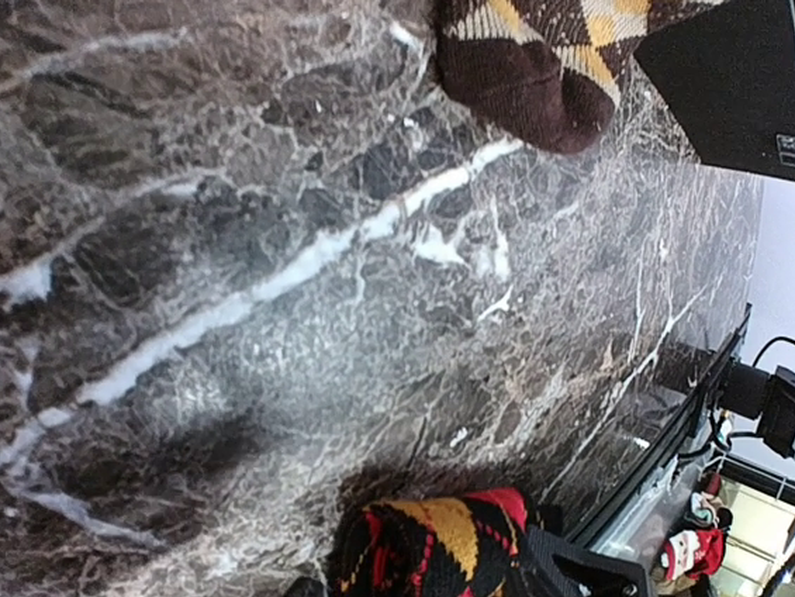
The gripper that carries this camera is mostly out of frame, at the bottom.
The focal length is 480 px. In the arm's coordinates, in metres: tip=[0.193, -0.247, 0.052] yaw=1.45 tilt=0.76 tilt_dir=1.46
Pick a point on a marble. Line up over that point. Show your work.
Marble: pixel (277, 292)
Spot straight below the gripper: (304, 499)
Offset right in the image ≈ 0.001 m
Offset up in the image ≈ 0.057 m
Image right, in the arm's axes = (cos(yaw), sin(yaw)) = (cos(1.45), sin(1.45)) = (0.121, 0.993)
Image up, in the arm's axes = (-sin(yaw), cos(yaw)) = (-0.993, 0.121)
Move = offset right * image right + offset up * image up = 0.001 * (0.121, 0.993) + 0.057 * (-0.993, 0.121) = (-0.056, 0.008) m
Target = tip + move = (0.193, -0.247) + (-0.056, 0.008) = (0.137, -0.239) m
Distance to move = sqrt((-0.056)^2 + 0.008^2) = 0.057 m
Lined up before the move (within 0.02 m)? 0.057 >= 0.02, so no
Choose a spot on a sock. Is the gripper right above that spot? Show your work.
Sock: pixel (539, 66)
Spot straight below the gripper: (304, 499)
Offset right in the image ≈ 0.072 m
Offset up in the image ≈ 0.107 m
Image right, in the arm's axes = (cos(yaw), sin(yaw)) = (cos(1.45), sin(1.45)) = (0.121, 0.993)
Image up, in the arm's axes = (-sin(yaw), cos(yaw)) = (-0.993, 0.121)
Move = offset right * image right + offset up * image up = 0.072 * (0.121, 0.993) + 0.107 * (-0.993, 0.121) = (-0.098, 0.084) m
Target = tip + move = (0.193, -0.247) + (-0.098, 0.084) = (0.095, -0.163) m
Distance to move = sqrt((-0.098)^2 + 0.084^2) = 0.129 m
Lined up (within 0.02 m)? 0.129 >= 0.02, so no
